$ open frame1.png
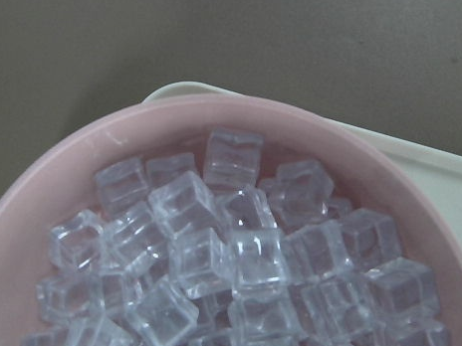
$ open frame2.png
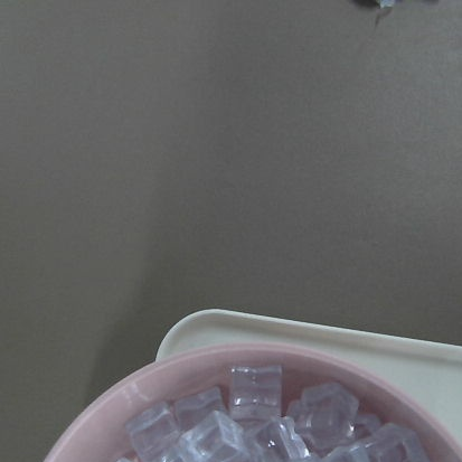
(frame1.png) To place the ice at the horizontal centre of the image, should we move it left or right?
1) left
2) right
1
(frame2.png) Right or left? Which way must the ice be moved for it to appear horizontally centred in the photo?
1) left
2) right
2
